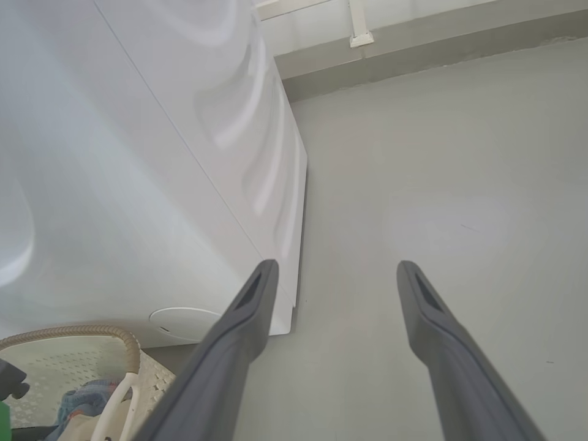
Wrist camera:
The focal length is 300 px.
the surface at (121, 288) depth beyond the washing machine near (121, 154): 5 inches
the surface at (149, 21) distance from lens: 9 inches
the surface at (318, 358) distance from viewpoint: 16 inches
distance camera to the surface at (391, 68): 35 inches
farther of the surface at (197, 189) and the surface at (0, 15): The surface at (197, 189)
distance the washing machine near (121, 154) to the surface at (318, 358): 13 inches
